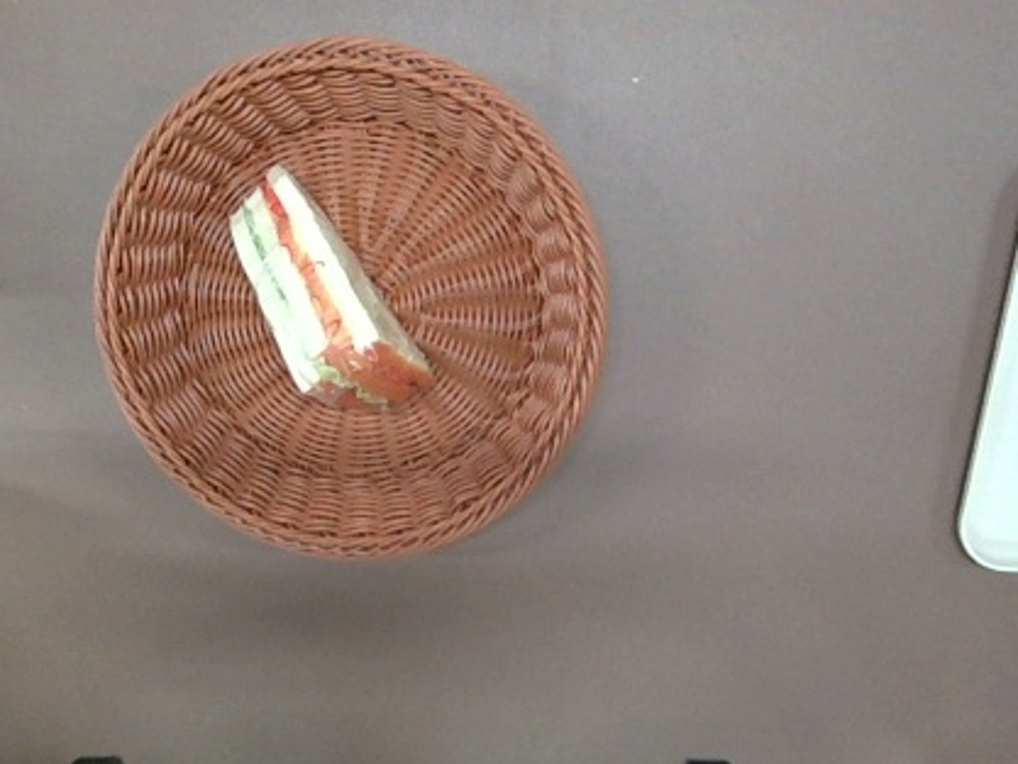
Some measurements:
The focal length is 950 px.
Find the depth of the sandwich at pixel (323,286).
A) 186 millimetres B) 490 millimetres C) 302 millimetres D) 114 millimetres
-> B)
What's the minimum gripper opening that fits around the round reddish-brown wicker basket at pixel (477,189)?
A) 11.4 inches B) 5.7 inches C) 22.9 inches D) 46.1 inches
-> A)
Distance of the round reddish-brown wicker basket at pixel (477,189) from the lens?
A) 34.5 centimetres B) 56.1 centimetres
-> B)
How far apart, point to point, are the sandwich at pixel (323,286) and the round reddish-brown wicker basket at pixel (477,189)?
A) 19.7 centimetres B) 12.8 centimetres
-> B)
